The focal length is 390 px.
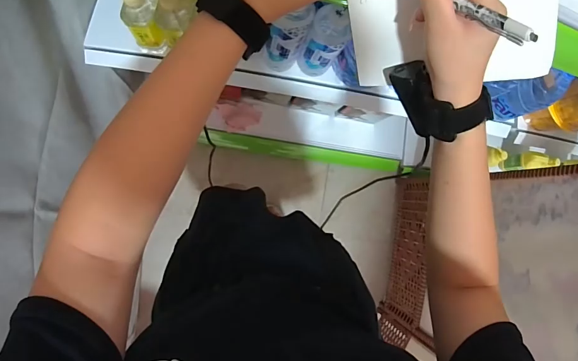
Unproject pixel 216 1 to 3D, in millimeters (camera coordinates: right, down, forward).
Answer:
(-54, -130, 259)

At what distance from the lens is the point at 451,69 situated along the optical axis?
0.258 metres

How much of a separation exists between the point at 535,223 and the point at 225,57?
72.4cm

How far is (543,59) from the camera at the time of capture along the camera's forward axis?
32.2 cm

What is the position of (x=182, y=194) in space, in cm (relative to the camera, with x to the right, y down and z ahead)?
(-37.8, 5.5, 134.1)

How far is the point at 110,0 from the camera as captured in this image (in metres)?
0.662

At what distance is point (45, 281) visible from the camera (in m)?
0.218

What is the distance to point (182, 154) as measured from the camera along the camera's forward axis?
0.906 ft

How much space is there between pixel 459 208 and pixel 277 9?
0.226 m

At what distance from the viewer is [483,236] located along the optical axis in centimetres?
33.2

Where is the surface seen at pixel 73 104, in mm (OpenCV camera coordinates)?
(-412, -133, 648)

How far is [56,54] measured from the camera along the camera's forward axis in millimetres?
556

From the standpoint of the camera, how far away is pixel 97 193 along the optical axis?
0.245 m

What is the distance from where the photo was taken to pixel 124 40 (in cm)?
68.4

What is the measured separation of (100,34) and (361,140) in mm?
857
